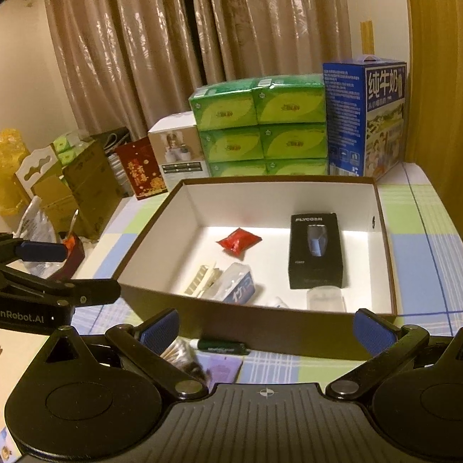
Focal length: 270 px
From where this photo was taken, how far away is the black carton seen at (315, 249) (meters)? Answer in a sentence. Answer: Seen from the camera, the black carton seen at (315, 249) lies at a depth of 0.390 m.
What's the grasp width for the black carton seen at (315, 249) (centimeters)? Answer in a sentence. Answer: The black carton seen at (315, 249) is roughly 7.7 cm across.
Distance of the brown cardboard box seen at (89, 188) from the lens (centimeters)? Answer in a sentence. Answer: Looking through the camera, the brown cardboard box seen at (89, 188) is about 107.5 cm away.
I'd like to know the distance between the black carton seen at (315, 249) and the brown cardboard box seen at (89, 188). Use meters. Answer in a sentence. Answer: Going straight from the black carton seen at (315, 249) to the brown cardboard box seen at (89, 188) covers 1.194 m.
